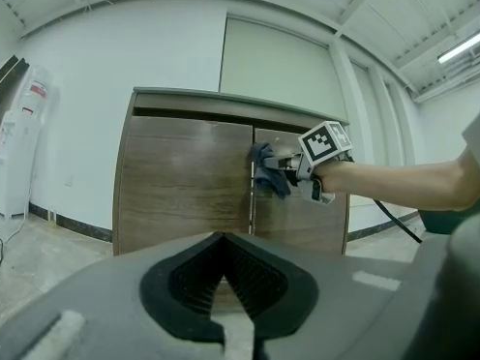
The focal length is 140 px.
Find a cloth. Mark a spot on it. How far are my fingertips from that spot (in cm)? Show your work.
Where the fingertips would meet: at (228, 230), depth: about 11.0 cm
Cloth: at (266, 178), depth: about 35.4 cm
Ahead = object depth - fingertip depth = 35.4 - 11.0 = 24.4 cm
Right of the fingertips: about 11.2 cm
Down from the fingertips: about -1.6 cm
Total distance = sqrt(ahead^2 + right^2 + down^2) = sqrt(24.4^2 + 11.2^2 + (-1.6)^2) = 26.9 cm
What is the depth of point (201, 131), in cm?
39.1
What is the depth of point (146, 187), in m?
0.351
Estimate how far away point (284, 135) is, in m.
0.418
